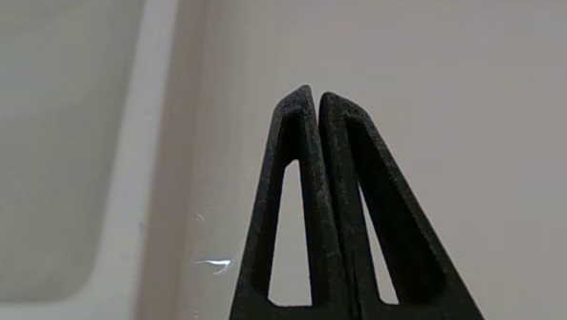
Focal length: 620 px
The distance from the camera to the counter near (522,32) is 13.1 in.
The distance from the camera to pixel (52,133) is 12.5 in.
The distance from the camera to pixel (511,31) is 13.1 in.
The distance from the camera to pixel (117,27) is 13.0 in.
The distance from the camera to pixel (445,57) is 12.6 in.
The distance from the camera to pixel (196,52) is 12.2 in.
